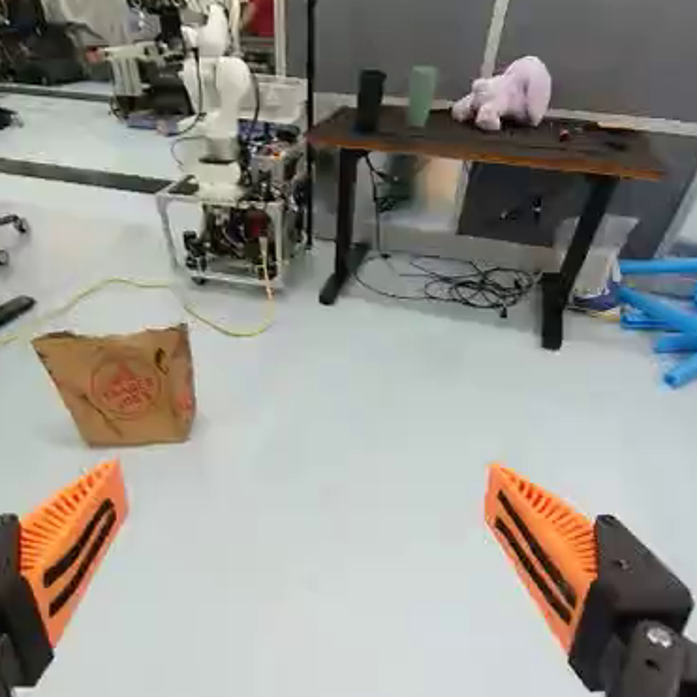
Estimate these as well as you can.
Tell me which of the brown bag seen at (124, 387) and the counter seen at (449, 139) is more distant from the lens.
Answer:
counter
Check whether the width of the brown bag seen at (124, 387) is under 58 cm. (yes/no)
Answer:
yes
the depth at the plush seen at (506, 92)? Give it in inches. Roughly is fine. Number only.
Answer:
59
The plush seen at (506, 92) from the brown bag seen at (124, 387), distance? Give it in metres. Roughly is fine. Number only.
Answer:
1.54
